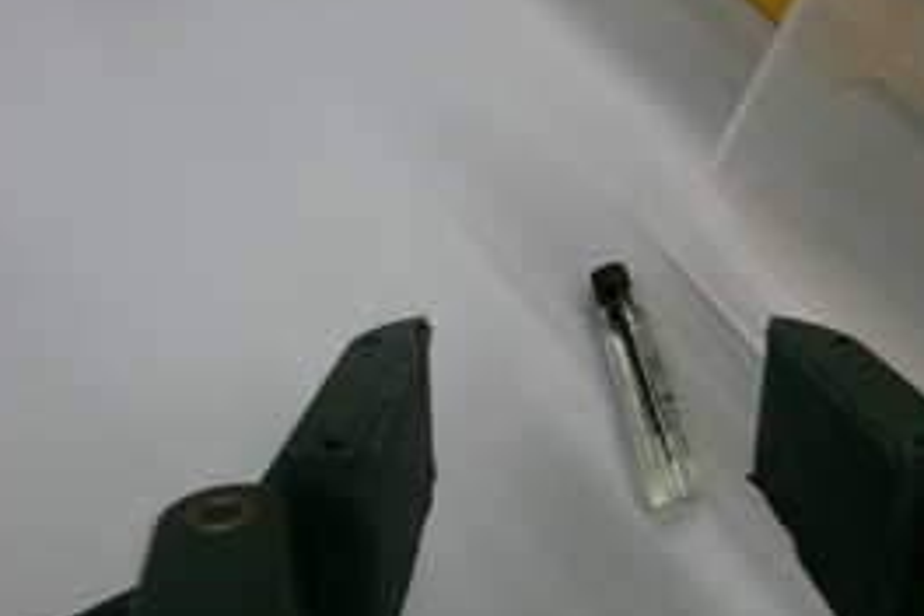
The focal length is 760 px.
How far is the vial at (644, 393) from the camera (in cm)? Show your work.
Physical span ≈ 5.1 cm
Edge pixels: (606, 264), (677, 502)
Span in the image = √((677 − 606)² + (502 − 264)²) = 248 px
Distance from the camera = focal length × physical span / span in the image = 760 × 5.1 / 248 = 15.6 cm
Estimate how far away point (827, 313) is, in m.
0.174
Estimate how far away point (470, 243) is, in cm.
16.8
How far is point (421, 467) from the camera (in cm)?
9.4
